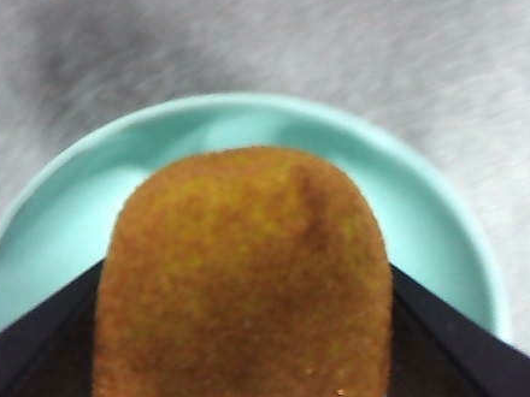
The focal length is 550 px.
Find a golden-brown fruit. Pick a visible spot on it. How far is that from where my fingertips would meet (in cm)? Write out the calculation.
Where the fingertips would meet: at (246, 270), depth ≈ 12.3 cm
Golden-brown fruit: at (247, 288), depth ≈ 8.4 cm
Ahead = object depth − fingertip depth = 8.4 − 12.3 = -3.9 cm
Right of the fingertips ≈ 0.0 cm
Down from the fingertips ≈ -0.7 cm
Distance = √(ahead² + right² + down²) = √((-3.9)² + 0.0² + (-0.7)²) = 4.0 cm
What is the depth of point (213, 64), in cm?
16.8
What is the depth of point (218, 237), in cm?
8.5
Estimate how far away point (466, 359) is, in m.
0.079
